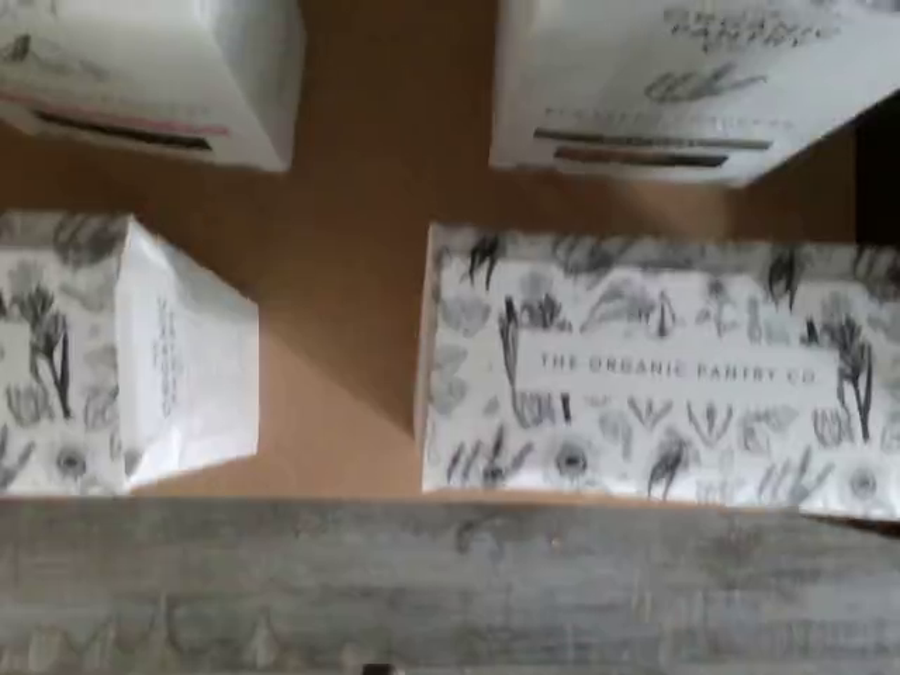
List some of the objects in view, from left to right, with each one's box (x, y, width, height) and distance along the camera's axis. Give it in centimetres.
1. white carton box: [0, 0, 305, 172], 27.6 cm
2. white floral box: [0, 212, 259, 283], 19.7 cm
3. white floral box: [416, 226, 484, 293], 20.3 cm
4. white carton box: [491, 0, 409, 184], 28.6 cm

